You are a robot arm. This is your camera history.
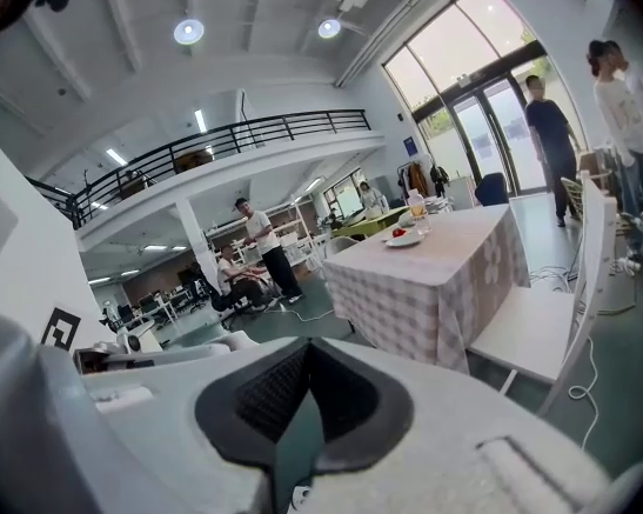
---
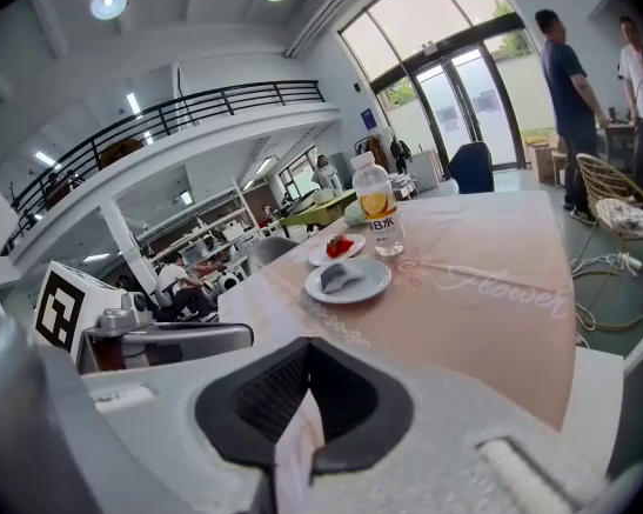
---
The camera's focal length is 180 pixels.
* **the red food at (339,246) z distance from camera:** 0.43 m
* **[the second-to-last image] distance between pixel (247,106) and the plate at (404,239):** 4.67 m
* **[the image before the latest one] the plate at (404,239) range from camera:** 0.72 m
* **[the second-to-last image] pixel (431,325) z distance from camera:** 0.39 m
